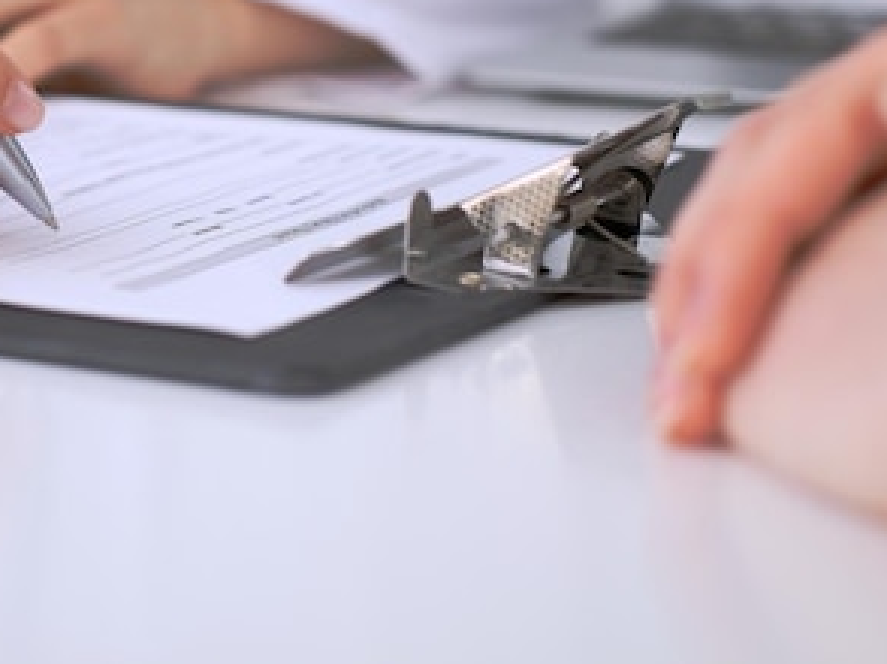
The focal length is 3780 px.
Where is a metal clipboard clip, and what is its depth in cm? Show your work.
Pixel: (535, 224)
Opposite edges: (288, 282), (728, 104)
Apparent size = sqrt((728 - 288)^2 + (282 - 104)^2) = 475 px
Physical size ≈ 8.8 cm
Depth = focal length * physical size / apparent size = 3780 * 8.8 / 475 = 70.0 cm
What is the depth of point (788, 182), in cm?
59.7
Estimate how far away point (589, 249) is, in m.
0.716
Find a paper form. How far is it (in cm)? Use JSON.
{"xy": [173, 218], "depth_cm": 75.1}
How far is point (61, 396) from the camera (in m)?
0.638
